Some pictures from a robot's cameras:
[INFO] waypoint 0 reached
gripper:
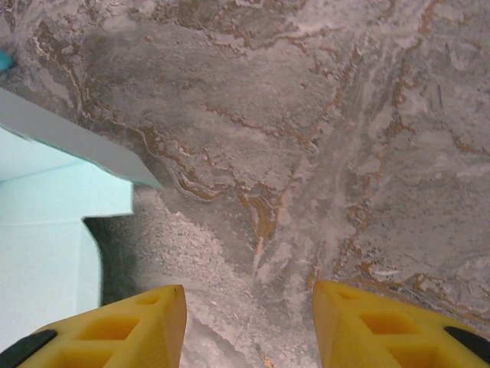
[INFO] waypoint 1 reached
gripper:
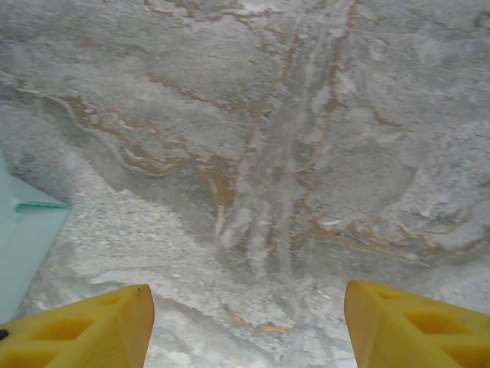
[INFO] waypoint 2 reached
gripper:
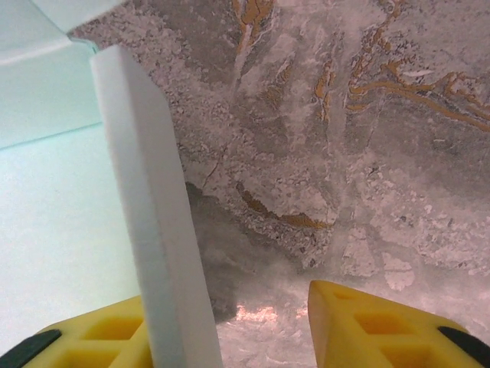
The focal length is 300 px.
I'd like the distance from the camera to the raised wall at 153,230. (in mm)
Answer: 53
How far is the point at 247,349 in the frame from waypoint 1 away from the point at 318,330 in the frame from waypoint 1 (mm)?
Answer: 42
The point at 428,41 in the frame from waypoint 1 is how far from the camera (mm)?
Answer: 171
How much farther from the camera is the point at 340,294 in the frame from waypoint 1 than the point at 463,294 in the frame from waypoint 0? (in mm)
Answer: 43
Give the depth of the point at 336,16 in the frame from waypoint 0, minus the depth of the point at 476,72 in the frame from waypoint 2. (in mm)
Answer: 54
